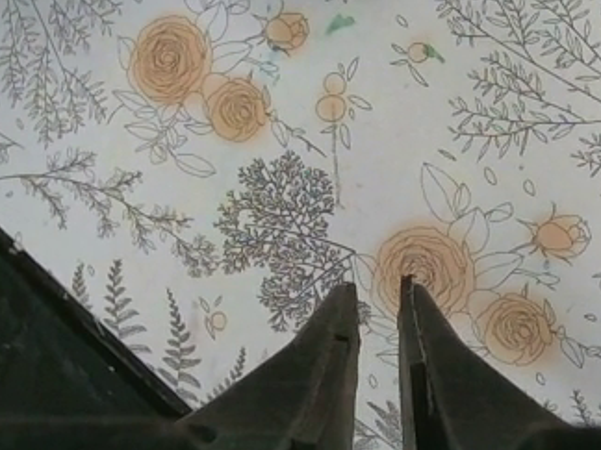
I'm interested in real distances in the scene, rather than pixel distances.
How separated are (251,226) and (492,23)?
12.9cm

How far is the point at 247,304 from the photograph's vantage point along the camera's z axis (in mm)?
312

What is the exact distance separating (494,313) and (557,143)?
69mm

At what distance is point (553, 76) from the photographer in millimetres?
264

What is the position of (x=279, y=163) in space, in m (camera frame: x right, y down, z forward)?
(-0.008, -0.026, 0.308)

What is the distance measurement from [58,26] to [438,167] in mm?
194

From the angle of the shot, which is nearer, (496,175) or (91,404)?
(496,175)

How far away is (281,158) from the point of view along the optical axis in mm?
307

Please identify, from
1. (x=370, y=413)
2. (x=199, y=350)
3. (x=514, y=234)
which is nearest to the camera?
(x=514, y=234)

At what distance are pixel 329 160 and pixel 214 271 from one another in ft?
0.23

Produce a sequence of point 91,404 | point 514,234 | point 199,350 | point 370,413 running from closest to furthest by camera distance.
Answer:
1. point 514,234
2. point 370,413
3. point 199,350
4. point 91,404

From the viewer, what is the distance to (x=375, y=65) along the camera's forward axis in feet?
0.96

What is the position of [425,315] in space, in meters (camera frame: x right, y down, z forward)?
(0.022, 0.016, 0.124)

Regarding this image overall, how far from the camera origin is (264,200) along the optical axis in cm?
31.0

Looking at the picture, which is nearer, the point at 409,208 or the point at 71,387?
the point at 409,208

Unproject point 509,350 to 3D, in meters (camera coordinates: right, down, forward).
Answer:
(0.079, 0.048, 0.270)

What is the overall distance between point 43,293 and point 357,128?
171 mm

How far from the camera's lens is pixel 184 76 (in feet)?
1.07

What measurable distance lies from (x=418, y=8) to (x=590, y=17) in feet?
0.22

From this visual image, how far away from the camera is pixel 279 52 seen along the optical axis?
1.011ft

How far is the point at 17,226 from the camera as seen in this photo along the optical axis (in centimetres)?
35.9

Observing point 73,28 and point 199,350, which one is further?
point 73,28

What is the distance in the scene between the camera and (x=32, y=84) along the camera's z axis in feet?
1.17
